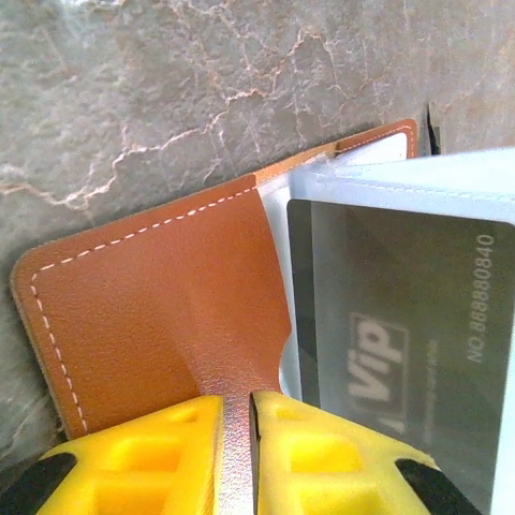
- If someone looks at a mirrored copy of this photo, which side, left or right, should they search for the dark grey plastic credit card at (405, 295)?
- left
- If an object sitting exactly at the photo's centre swapped places with the dark grey plastic credit card at (405, 295), which way would that object move, right or left?
- right
